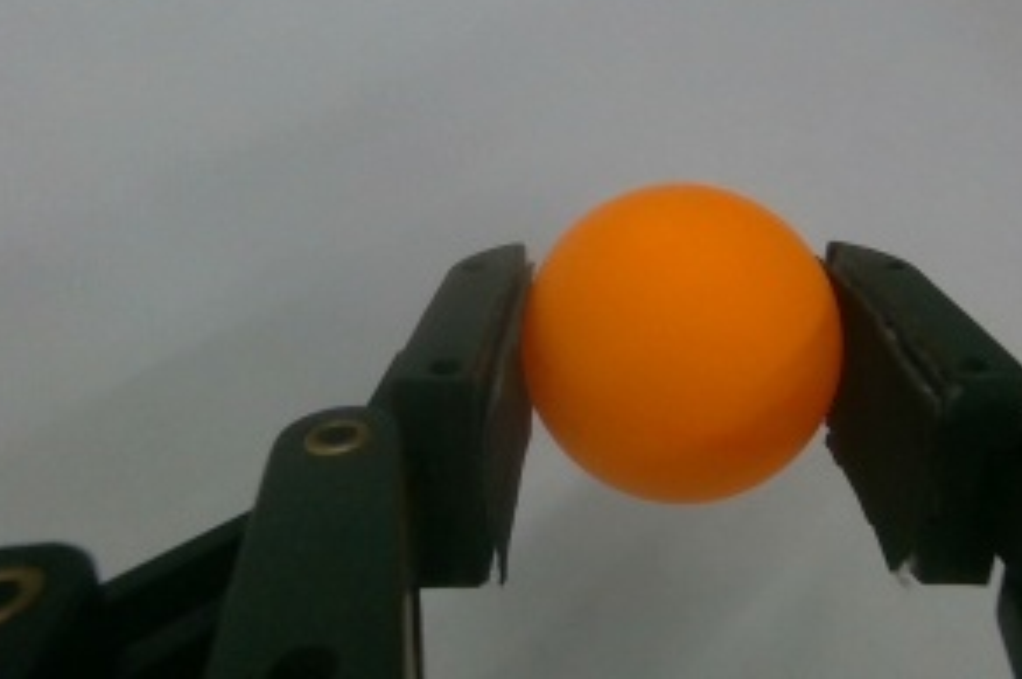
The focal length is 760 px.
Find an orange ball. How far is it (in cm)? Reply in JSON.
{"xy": [680, 344], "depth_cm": 7.3}
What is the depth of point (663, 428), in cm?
7.8
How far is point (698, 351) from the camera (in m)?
0.073
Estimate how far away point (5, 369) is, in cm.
15.3
